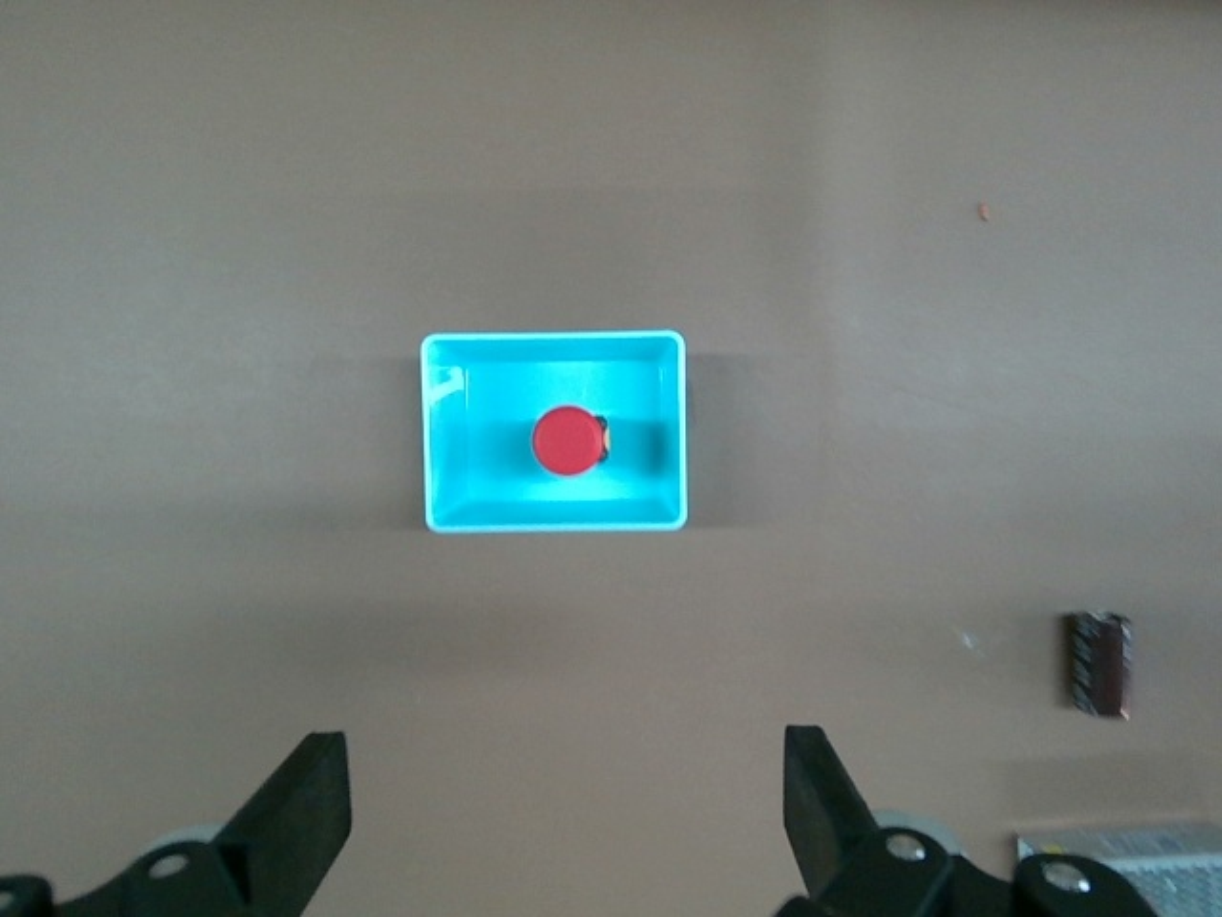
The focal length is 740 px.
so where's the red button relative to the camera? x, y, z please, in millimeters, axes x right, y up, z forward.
(-29, 16, 409)
